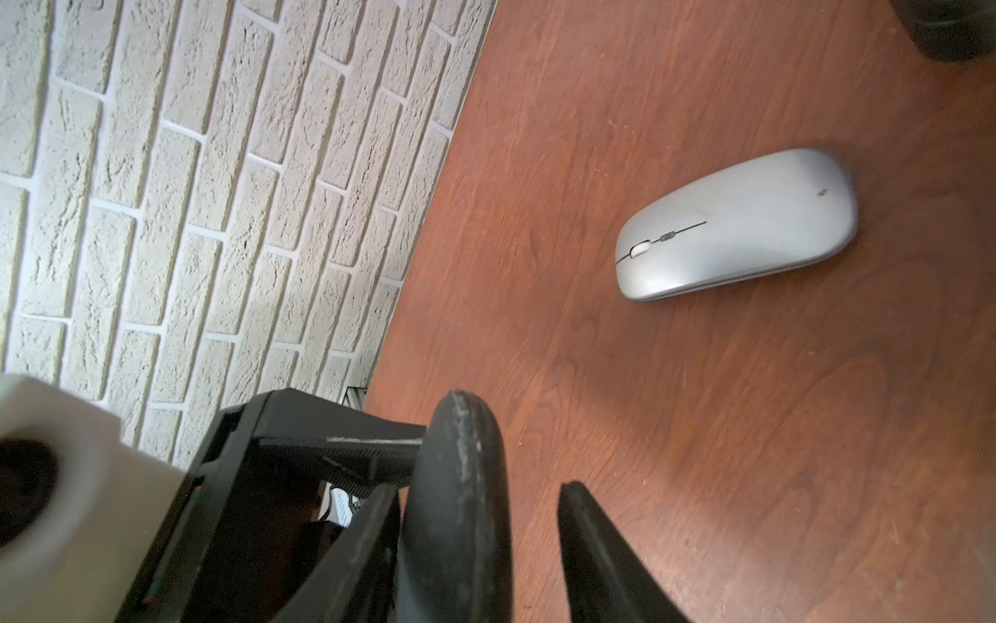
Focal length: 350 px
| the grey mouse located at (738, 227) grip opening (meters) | 0.06 |
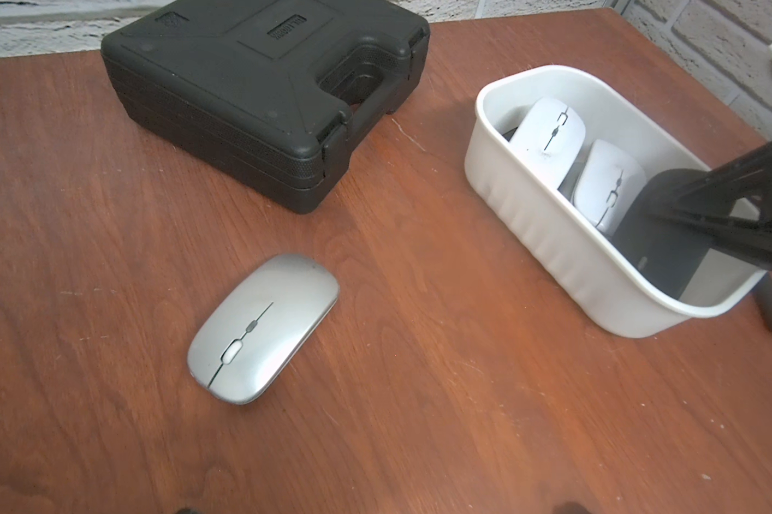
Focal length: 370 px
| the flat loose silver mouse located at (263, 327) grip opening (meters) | 0.06 |
